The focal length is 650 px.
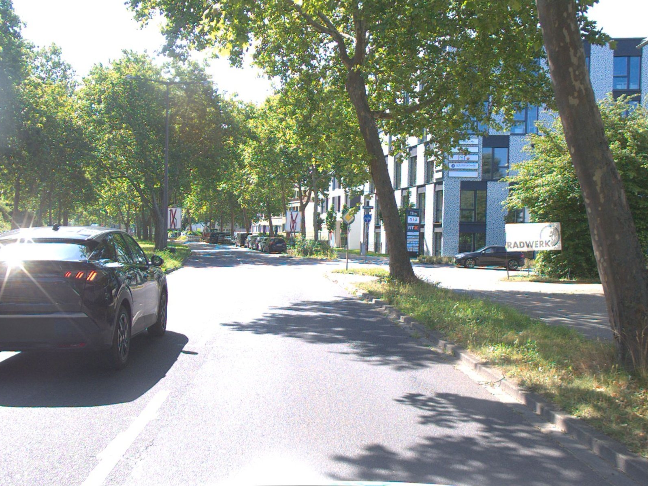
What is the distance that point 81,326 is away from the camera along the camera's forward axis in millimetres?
6332

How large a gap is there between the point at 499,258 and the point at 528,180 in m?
10.9

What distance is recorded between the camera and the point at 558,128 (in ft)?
104

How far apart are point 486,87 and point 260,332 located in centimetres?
1362

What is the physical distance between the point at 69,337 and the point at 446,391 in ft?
12.6

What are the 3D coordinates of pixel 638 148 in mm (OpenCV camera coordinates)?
(14543, -4188, 30663)

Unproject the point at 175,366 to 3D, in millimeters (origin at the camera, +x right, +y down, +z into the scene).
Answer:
(-1833, 1461, 8054)

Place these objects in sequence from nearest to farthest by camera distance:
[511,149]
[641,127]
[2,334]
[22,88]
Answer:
[2,334] → [641,127] → [22,88] → [511,149]

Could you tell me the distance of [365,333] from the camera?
11115 mm

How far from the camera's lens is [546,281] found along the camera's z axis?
89.9ft

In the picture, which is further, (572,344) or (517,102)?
(517,102)

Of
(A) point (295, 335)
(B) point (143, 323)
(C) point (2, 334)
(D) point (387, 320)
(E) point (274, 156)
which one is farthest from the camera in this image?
(E) point (274, 156)

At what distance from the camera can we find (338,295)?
744 inches

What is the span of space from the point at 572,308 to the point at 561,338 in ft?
22.4

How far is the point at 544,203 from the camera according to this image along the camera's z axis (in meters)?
30.3

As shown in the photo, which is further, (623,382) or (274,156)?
(274,156)

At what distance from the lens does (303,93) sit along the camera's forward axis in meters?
25.6

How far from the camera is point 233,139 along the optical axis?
51.2m

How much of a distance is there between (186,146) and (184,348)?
41.5 metres

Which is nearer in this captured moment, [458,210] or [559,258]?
[559,258]

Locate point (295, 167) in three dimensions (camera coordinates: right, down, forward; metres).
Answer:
(-2.59, -6.51, 58.80)

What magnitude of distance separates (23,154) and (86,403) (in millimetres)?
46613

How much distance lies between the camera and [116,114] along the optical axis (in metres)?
49.6
